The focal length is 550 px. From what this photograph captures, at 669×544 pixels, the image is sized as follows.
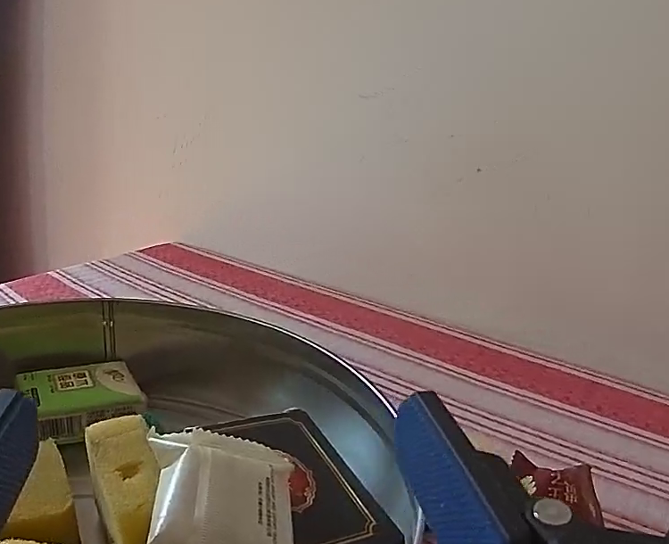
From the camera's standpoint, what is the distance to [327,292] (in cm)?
52.0

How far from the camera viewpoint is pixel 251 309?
467mm

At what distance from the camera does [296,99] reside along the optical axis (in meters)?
0.51

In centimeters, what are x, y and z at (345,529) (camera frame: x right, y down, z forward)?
(0.7, 8.0, 16.1)

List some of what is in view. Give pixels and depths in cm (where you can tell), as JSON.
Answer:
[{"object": "dark box", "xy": [320, 487], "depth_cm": 17.9}, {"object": "small brown wrapper", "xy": [557, 482]}]

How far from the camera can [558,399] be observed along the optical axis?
348 millimetres

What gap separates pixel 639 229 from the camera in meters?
0.37

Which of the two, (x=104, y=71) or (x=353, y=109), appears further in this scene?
(x=104, y=71)

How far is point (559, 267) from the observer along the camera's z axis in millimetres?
409

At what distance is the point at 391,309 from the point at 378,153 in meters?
0.14

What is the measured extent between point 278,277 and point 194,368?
0.946ft

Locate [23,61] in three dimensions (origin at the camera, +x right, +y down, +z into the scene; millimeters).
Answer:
(-497, -350, 755)

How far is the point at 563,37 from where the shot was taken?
0.36m

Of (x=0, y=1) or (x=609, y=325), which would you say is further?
(x=0, y=1)

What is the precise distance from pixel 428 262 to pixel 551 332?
0.12 metres

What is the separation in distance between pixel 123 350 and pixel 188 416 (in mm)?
50

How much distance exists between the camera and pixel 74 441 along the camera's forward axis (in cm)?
22.9

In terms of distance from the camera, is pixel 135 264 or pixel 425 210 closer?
pixel 425 210
